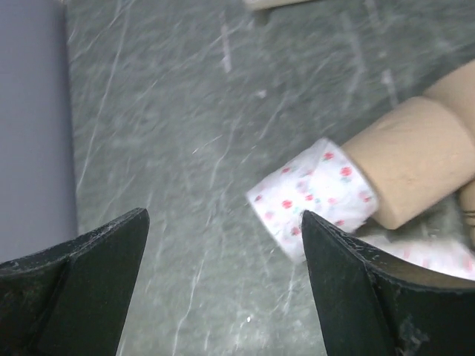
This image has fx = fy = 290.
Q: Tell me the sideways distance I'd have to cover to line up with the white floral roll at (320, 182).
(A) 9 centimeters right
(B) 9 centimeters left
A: (A)
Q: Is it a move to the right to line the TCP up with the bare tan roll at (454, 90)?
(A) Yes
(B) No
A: (A)
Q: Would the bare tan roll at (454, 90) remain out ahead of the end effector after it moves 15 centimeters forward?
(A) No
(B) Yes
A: (B)
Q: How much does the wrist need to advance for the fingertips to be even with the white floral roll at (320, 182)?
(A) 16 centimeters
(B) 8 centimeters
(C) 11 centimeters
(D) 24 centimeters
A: (C)
